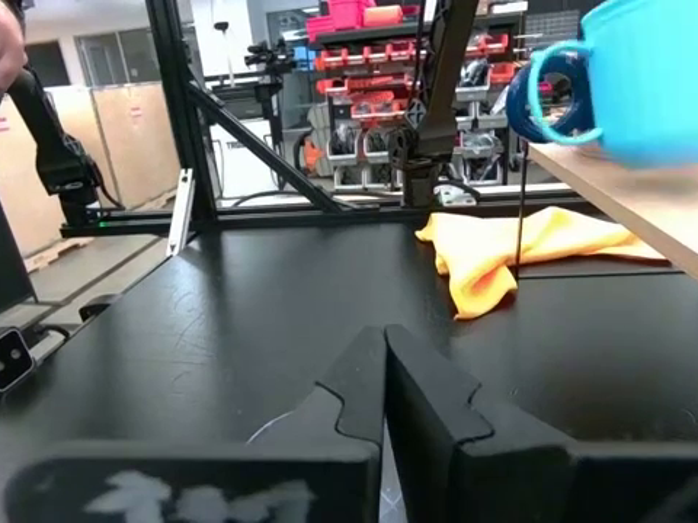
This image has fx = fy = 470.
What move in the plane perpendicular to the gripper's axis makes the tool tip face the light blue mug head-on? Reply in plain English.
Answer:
Move 173 mm right and 72 mm up to align with the light blue mug.
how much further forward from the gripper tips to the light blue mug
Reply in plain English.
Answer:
177 mm from the fingertips.
